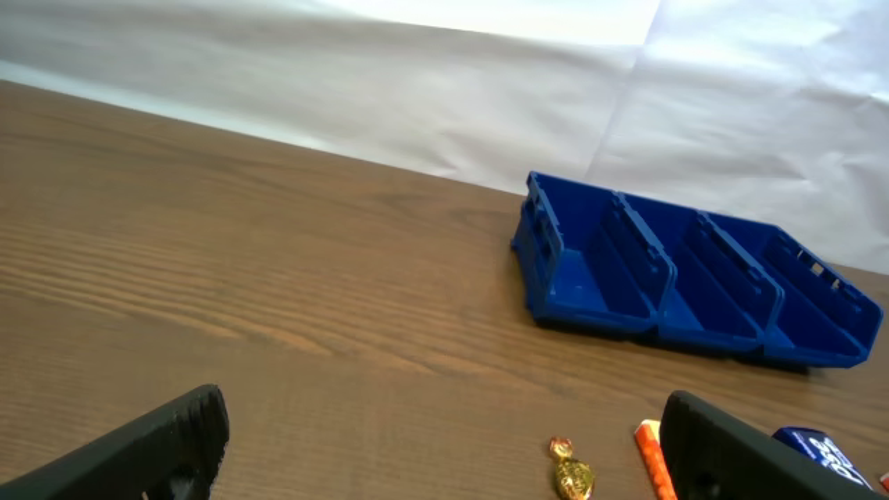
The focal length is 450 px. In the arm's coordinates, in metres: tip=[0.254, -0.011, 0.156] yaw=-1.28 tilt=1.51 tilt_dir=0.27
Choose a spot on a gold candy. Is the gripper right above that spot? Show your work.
Gold candy: at (570, 474)
Where the gripper would land: below the image
Error right in the image ≈ 0.112 m
Error up in the image ≈ 0.103 m
Image right, in the arm's axes = (cos(yaw), sin(yaw)) = (cos(-1.28), sin(-1.28)) = (0.287, -0.958)
Image up, in the arm's axes = (-sin(yaw), cos(yaw)) = (0.958, 0.287)
Move = error right · image right + error up · image up = 0.112 · (0.287, -0.958) + 0.103 · (0.958, 0.287) = (0.131, -0.078) m
Target = tip + move = (0.254, -0.011) + (0.131, -0.078) = (0.385, -0.089) m
Distance to move = √(0.131² + (-0.078)²) = 0.152 m
Lined up (within 0.02 m)? 0.152 ≥ 0.02, so no
